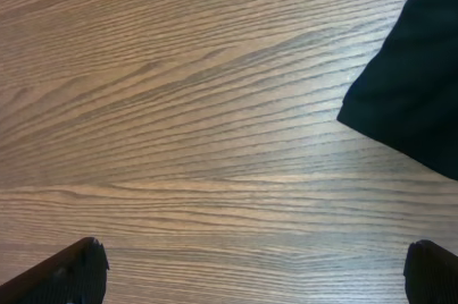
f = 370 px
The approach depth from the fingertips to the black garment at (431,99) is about 18.0 cm.
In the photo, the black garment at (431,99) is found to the right of the gripper.
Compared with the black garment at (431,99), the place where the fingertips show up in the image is lower.
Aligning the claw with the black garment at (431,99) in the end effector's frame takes 12.7 cm to the right and 2.3 cm down.
